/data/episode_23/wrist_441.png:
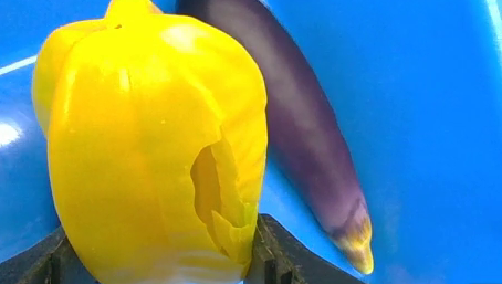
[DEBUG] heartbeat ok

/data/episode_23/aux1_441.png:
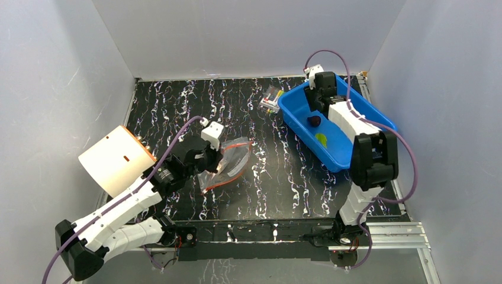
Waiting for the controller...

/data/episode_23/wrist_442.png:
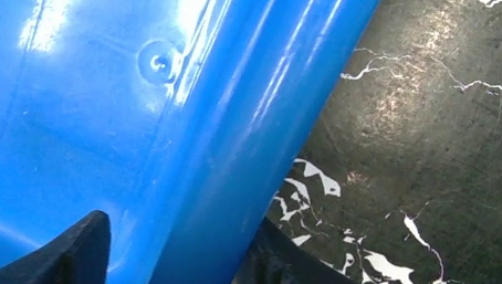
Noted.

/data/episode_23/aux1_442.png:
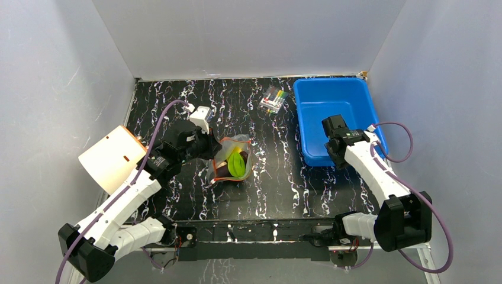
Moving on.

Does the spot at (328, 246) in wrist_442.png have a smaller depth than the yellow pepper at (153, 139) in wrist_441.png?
No.
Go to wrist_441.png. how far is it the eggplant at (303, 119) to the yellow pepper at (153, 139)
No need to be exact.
7 inches.
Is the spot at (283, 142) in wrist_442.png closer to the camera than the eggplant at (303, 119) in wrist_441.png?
Yes.
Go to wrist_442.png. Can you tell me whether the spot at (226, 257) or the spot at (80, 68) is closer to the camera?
The spot at (226, 257).
